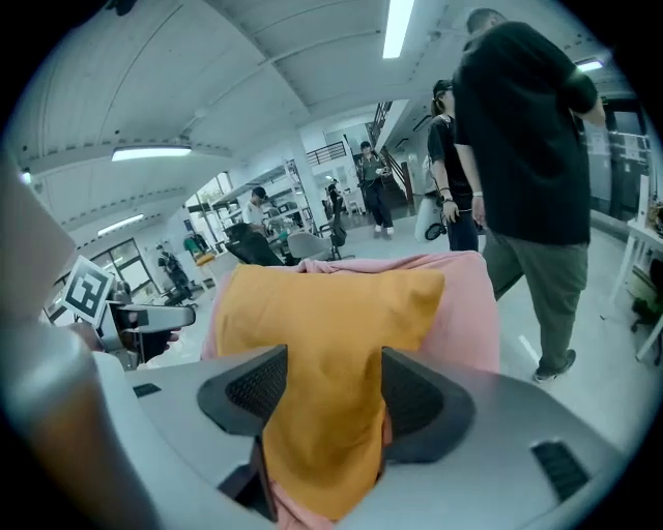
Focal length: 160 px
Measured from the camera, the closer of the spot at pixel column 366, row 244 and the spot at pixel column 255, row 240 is the spot at pixel column 255, row 240.
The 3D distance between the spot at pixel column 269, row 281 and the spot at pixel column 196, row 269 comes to 3.4 m.
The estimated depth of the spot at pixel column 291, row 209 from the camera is 2.7 m.
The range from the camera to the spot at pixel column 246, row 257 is 1.6 m.
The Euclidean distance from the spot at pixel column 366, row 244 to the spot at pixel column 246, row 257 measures 2.1 m.
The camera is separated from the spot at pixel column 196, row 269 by 2.5 m.
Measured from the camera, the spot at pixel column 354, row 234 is 3.2 m away.
